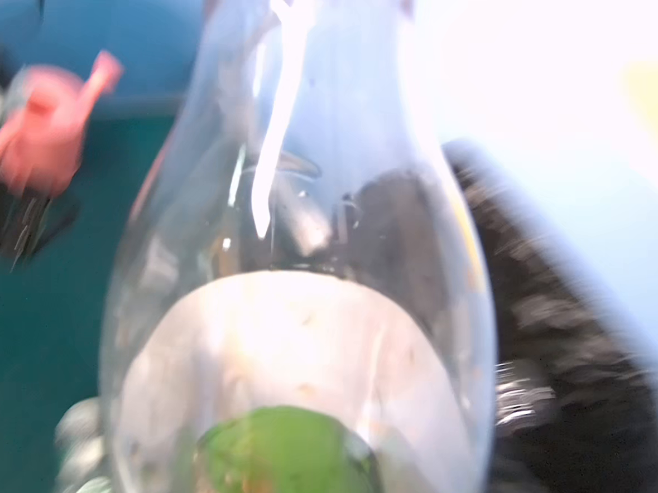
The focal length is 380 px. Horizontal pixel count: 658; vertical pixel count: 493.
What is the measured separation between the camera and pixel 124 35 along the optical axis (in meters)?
0.53

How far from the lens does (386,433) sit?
33.9cm

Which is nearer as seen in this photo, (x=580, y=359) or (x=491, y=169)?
(x=580, y=359)

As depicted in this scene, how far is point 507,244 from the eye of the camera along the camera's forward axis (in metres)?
0.46

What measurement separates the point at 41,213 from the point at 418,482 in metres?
0.33

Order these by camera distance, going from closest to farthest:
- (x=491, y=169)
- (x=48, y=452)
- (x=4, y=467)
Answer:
(x=4, y=467) → (x=48, y=452) → (x=491, y=169)

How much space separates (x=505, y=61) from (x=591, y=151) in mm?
137

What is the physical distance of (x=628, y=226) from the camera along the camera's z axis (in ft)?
1.54

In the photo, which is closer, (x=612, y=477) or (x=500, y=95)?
(x=612, y=477)

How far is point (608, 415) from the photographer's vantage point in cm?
42.6

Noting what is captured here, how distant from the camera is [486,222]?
1.529 ft

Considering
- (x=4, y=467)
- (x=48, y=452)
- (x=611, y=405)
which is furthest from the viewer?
(x=611, y=405)

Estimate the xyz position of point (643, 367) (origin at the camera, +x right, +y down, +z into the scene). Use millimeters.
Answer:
(295, 105, 423)

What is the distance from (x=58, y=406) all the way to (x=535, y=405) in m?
0.52

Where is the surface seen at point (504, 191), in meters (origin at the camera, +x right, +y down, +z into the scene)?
(0.223, -0.071, 0.528)

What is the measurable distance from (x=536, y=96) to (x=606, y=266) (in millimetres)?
202

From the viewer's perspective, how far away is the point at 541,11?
0.44 meters

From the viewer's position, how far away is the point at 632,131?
43.9cm

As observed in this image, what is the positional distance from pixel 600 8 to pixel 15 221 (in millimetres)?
591

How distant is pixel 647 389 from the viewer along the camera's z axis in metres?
0.42

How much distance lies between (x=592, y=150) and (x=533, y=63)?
0.371 feet

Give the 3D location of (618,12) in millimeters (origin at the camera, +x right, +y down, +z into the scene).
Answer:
(291, -226, 412)
